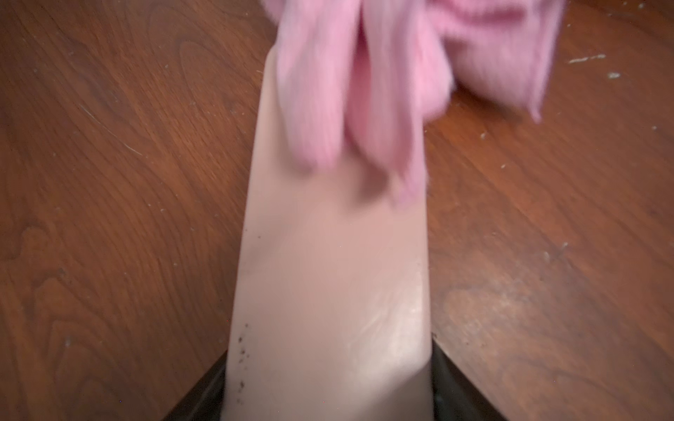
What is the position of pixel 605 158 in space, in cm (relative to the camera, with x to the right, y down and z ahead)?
(13.4, -2.6, 11.6)

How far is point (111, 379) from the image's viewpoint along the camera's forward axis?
0.113 m

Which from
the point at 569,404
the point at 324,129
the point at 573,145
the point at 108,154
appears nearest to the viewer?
the point at 324,129

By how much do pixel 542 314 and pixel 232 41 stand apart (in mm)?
217

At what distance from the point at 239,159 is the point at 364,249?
0.090 metres

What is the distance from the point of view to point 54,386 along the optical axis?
115mm

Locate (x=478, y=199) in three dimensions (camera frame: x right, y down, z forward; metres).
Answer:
(0.072, -0.007, 0.117)

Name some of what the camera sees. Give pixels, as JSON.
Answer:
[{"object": "case", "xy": [328, 274]}]

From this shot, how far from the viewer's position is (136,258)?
12.5 cm

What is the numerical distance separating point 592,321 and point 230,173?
18.4 cm

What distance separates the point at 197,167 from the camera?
0.435 feet

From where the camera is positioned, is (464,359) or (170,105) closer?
(464,359)

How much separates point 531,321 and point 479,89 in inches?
4.21

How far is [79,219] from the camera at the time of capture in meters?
0.133

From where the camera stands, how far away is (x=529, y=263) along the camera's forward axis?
109 mm

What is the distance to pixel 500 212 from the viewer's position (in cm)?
11.5

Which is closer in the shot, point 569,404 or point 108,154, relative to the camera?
point 569,404

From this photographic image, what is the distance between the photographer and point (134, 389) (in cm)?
11.1
